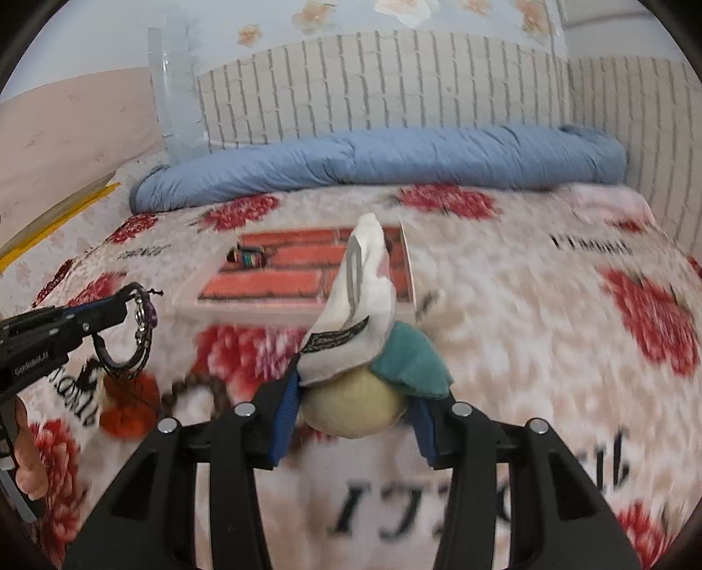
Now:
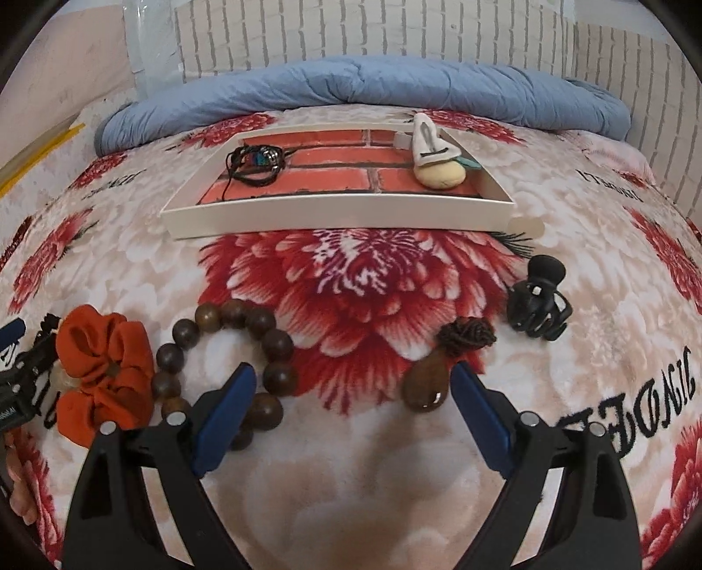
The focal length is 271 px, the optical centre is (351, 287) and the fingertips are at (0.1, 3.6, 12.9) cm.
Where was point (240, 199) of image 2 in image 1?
[226, 299]
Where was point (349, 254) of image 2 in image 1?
[279, 349]
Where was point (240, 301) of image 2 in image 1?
[209, 373]
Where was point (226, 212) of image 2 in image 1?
[211, 311]
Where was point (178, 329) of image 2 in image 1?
[174, 384]
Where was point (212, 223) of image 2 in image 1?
[204, 316]
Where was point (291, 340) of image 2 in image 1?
[231, 400]
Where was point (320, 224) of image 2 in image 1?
[269, 325]
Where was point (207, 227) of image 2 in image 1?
[202, 318]
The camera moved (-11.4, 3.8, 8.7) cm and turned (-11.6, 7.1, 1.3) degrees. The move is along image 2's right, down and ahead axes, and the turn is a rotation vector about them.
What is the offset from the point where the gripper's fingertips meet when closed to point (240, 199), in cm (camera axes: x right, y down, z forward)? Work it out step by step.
Match in image 1: (226, 299)
Lens distortion: significant, but it mostly cancels in the depth
With the camera's turn undone = (226, 299) rotated by (11.6, -7.1, -1.3) degrees = (180, 246)
Parallax in x = 180 − 240 = -60 px
Pixels from centre = 180 − 351 = -171 px
Depth = (focal length × move right − pixels from centre × move ahead) ÷ parallax = (271 × (-11.4) − (-171) × 8.7) ÷ (-60) = (-3089.4 − (-1487.7)) ÷ (-60) = -1601.7 ÷ (-60) = 26.7 cm
Right of the camera ≈ -12.1 cm
Down from the camera ≈ -9.7 cm
Offset = (right, down, depth) − fingertips = (-12.1, -9.7, 26.7) − (0.1, 3.6, 12.9) = (-12.2, -13.3, 13.8) cm
Would closing now pinch that exact spot? no
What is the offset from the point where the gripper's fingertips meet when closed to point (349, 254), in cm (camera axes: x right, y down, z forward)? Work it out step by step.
Match in image 1: (279, 349)
Lens distortion: small
With the camera's turn undone = (279, 349) rotated by (11.6, -7.1, -1.3) degrees = (245, 296)
Parallax in x = 245 − 349 = -104 px
Pixels from centre = 245 − 351 = -106 px
Depth = (focal length × move right − pixels from centre × move ahead) ÷ parallax = (271 × (-11.4) − (-106) × 8.7) ÷ (-104) = (-3089.4 − (-922.2)) ÷ (-104) = -2167.2 ÷ (-104) = 20.8 cm
Right of the camera = (x − centre x) × depth ÷ focal length = (349 − 351) × 20.8 ÷ 271 = -0.2 cm
Down from the camera = (y − centre y) × depth ÷ focal length = (254 − 287) × 20.8 ÷ 271 = -2.5 cm
Offset = (right, down, depth) − fingertips = (-0.2, -2.5, 20.8) − (0.1, 3.6, 12.9) = (-0.3, -6.1, 7.9) cm
Would closing now pinch that exact spot? no
